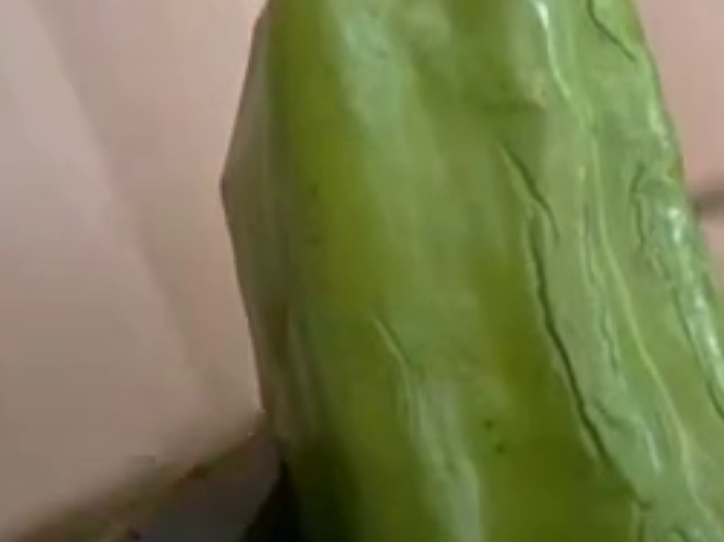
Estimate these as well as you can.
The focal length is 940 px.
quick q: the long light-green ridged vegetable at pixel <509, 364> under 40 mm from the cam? No.
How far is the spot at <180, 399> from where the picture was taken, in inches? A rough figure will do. 10
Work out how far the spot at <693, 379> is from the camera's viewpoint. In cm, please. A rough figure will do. 8
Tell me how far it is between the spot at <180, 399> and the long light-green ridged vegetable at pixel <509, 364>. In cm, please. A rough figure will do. 19
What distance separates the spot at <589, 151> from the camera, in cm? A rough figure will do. 8
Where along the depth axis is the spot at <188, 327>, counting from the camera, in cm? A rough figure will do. 25
